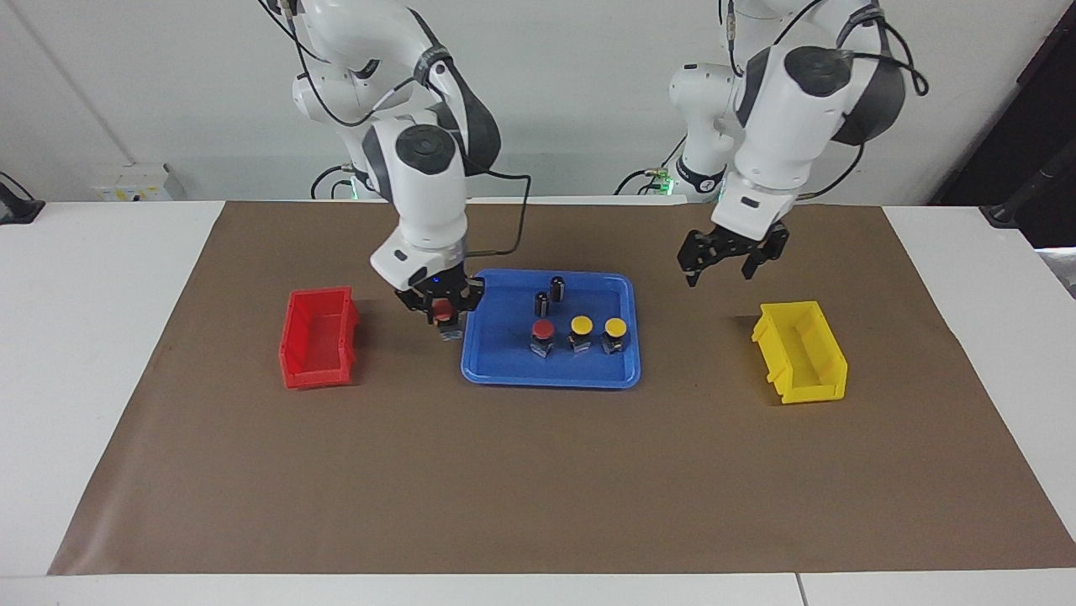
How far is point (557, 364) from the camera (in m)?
0.990
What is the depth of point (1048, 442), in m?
0.928
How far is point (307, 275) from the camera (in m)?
1.102
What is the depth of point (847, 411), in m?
0.945
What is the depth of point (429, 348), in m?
1.003
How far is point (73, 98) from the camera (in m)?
1.638
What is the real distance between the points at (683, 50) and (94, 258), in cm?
164.1
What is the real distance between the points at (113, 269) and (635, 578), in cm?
120.2
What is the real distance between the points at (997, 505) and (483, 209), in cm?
111.6
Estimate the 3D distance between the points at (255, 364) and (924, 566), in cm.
118.3
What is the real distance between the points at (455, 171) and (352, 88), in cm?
64.0
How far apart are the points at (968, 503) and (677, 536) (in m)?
0.498
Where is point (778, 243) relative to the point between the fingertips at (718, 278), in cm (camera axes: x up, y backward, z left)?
4.6, 6.3, -6.4
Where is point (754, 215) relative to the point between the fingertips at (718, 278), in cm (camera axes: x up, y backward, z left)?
6.4, 19.0, 2.4
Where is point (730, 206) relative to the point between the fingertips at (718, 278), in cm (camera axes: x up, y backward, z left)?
7.6, 18.2, 4.9
